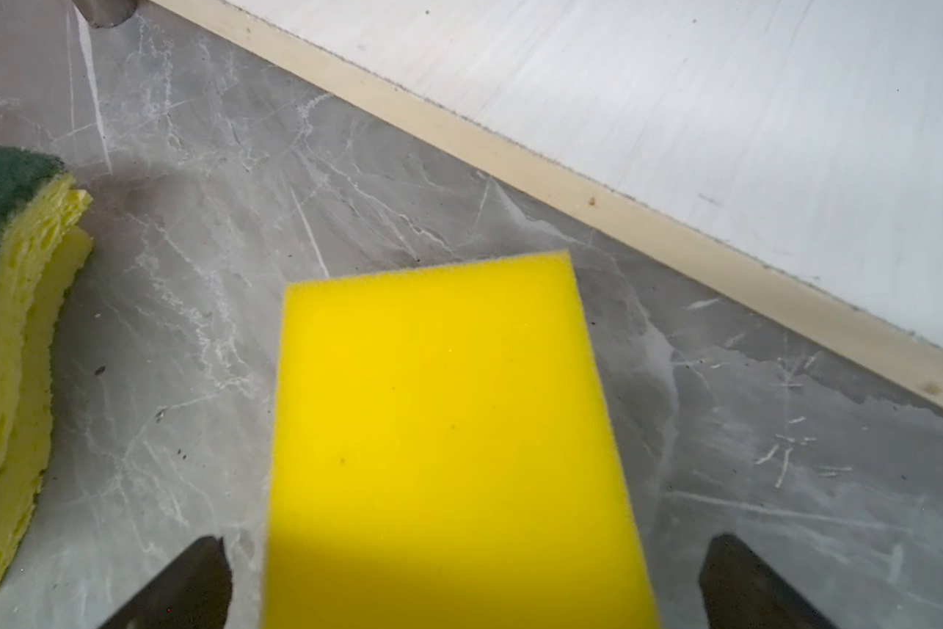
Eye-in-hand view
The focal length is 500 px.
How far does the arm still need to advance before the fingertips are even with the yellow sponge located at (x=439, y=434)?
17 millimeters

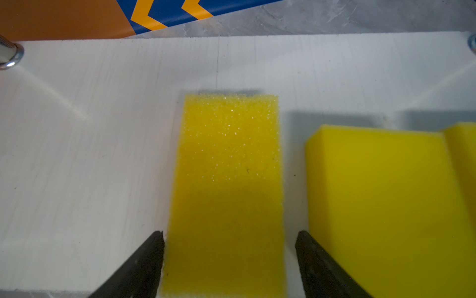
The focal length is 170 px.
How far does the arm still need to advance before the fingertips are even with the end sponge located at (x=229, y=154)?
31 millimeters

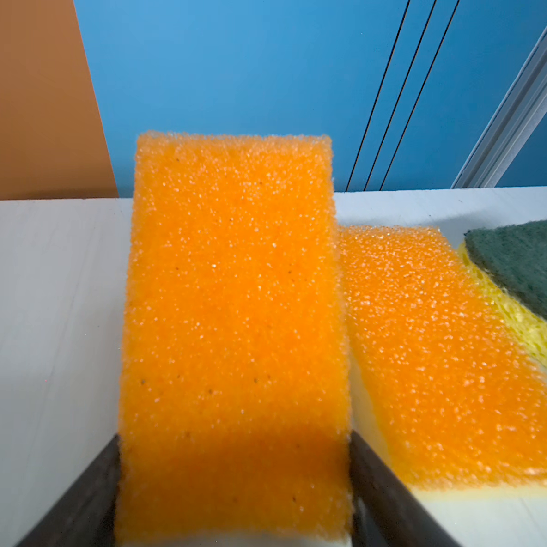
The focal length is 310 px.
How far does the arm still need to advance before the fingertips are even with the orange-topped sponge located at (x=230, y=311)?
16 millimeters

